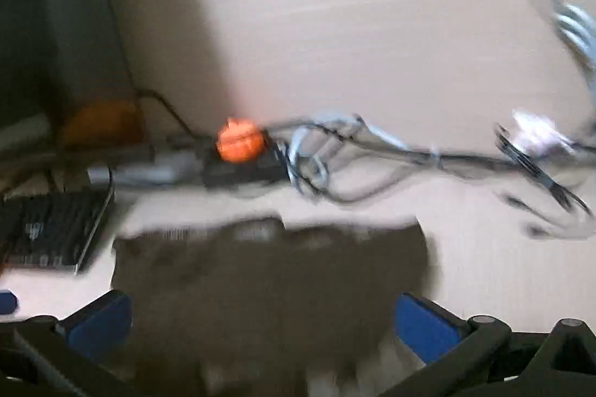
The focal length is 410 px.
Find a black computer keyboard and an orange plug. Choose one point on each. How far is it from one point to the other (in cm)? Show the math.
Black computer keyboard: pixel (45, 229), depth ≈ 50.3 cm
Orange plug: pixel (239, 141), depth ≈ 49.4 cm
Difference in the image plane ≈ 28.9 cm
Depth difference = 50.3 − 49.4 = 0.9 cm
Distance = √(difference in the image plane² + depth difference²) = √(28.9² + 0.9²) = 28.9 cm
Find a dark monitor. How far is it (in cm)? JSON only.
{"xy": [3, 49], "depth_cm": 42.6}
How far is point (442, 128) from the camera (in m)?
0.42
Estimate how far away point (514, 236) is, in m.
0.34
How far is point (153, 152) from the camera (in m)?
0.44
